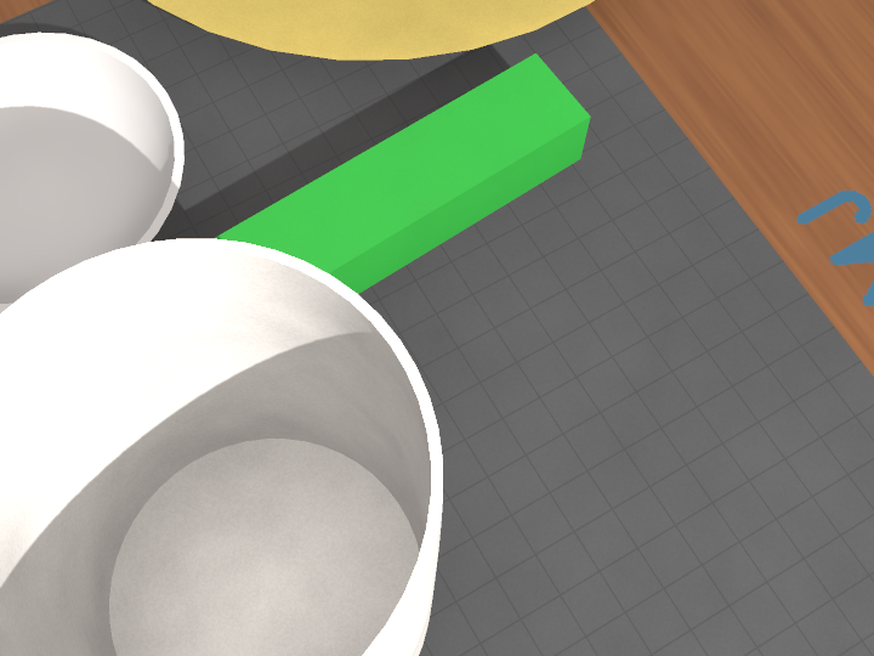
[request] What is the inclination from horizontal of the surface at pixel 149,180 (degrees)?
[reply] About 36°.
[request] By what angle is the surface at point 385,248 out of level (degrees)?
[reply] About 90°.
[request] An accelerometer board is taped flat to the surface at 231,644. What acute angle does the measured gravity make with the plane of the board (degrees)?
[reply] About 90°.
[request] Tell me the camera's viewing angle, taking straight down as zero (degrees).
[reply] About 23°.
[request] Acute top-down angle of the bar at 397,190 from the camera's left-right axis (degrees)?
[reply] About 34°.
